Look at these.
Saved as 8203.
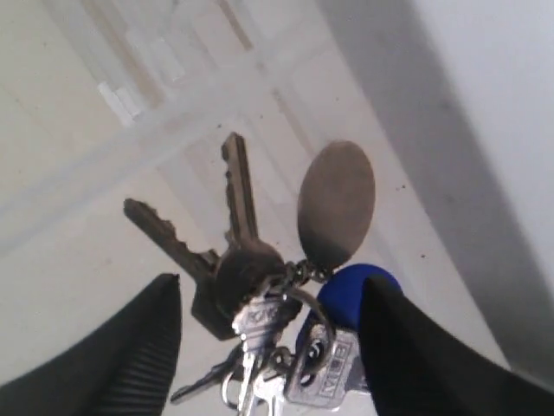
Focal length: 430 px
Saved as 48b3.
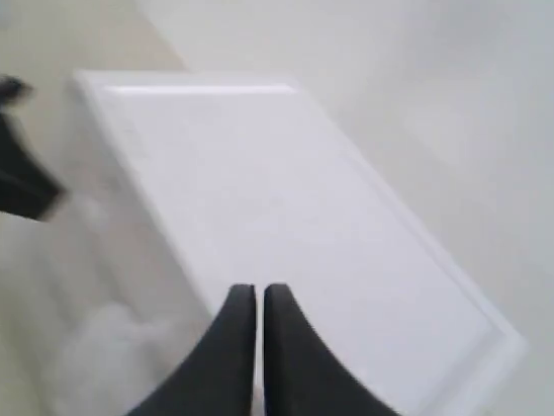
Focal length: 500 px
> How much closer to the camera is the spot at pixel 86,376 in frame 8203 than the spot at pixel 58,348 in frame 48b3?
39.5 cm.
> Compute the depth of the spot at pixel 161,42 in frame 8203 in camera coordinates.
Around 26.3 cm.
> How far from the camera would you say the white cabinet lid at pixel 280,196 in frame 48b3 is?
Around 39.4 cm.
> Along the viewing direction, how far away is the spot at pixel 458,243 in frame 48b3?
Around 65.1 cm.
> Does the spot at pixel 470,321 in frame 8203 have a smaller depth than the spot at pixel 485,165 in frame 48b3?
Yes.
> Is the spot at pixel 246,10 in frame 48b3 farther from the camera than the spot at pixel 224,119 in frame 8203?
Yes.
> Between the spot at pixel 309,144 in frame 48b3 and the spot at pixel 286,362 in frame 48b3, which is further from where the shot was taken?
The spot at pixel 309,144 in frame 48b3.
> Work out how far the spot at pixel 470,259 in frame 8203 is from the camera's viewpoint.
Around 35.7 cm.
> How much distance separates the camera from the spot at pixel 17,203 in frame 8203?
Around 23.9 cm.
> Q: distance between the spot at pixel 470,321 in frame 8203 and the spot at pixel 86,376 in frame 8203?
Around 36.0 cm.
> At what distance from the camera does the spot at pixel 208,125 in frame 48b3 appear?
Around 40.9 cm.
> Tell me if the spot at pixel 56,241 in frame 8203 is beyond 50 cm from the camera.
No.
